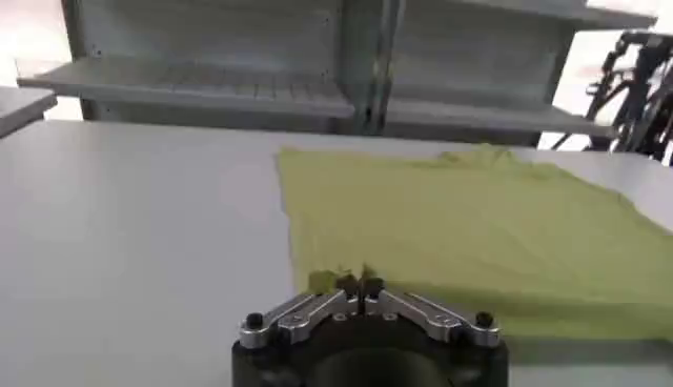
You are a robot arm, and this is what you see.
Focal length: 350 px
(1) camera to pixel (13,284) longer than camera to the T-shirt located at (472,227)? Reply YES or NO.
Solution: NO
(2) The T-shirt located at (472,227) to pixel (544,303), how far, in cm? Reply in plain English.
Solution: Measured point to point, the T-shirt located at (472,227) and pixel (544,303) are 12.4 cm apart.
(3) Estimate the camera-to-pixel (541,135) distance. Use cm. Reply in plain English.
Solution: Measured from the camera, pixel (541,135) is 161.7 cm away.
